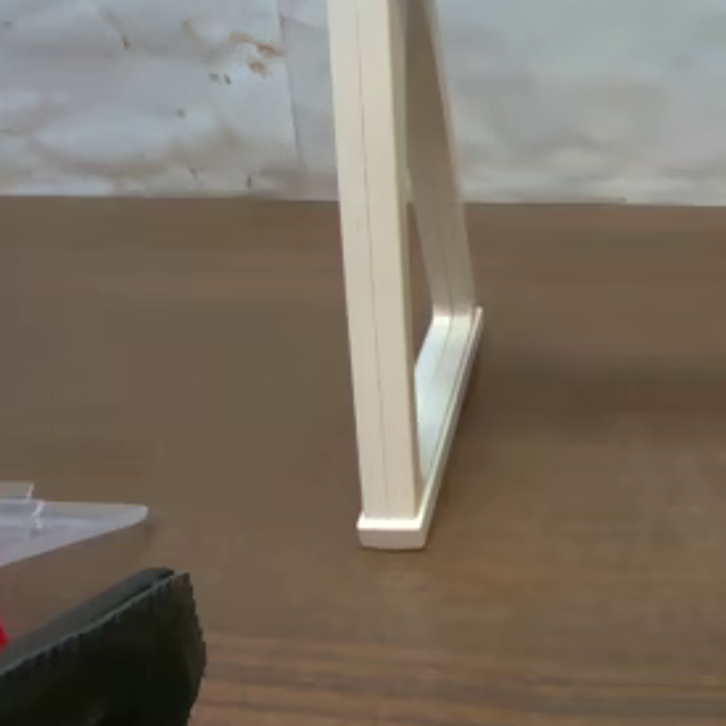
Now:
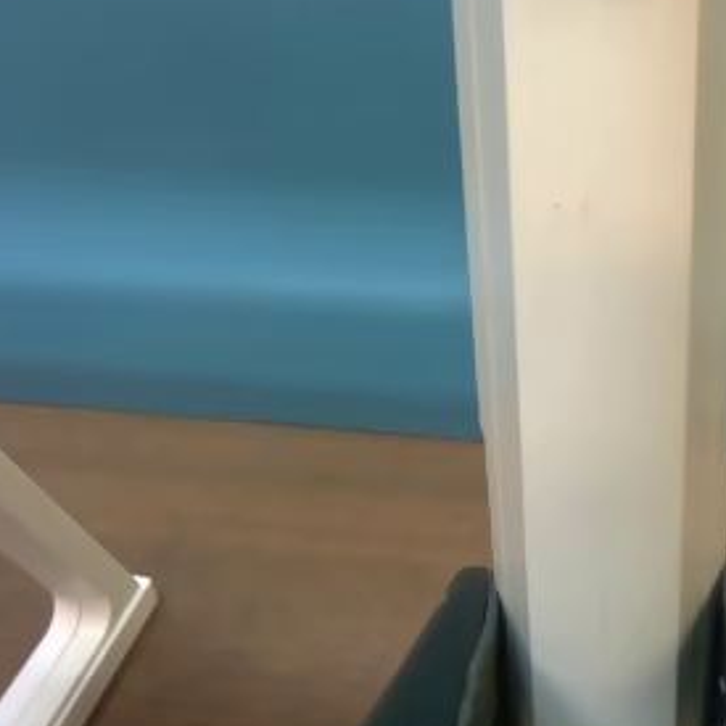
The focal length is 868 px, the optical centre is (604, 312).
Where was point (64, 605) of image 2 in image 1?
[439, 307]
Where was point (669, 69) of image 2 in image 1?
out of view
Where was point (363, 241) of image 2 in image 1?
out of view
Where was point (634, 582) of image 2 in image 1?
out of view
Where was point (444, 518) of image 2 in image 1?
[658, 283]
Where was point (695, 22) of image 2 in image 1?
out of view
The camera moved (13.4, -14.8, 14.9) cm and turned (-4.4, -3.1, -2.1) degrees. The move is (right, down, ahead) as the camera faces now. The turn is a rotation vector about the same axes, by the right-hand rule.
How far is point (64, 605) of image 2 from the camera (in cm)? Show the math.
In image 1: (439, 307)
Lens distortion: small
Corrected for the turn = (439, 307) rotated by (4.4, 3.1, 2.1) degrees = (488, 235)
Shift in x = 488 − 64 = 424 px
Pixels from centre = 488 − 604 = -116 px
Depth = (focal length × move right − pixels from centre × move ahead) ÷ shift = (868 × 13.4 − (-116) × 14.9) ÷ 424 = (11631.2 − (-1728.4)) ÷ 424 = 13359.6 ÷ 424 = 31.5 cm
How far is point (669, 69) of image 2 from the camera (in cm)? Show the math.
In image 1: out of view, so can't triangulate
Estimated depth ≈ 6.4 cm
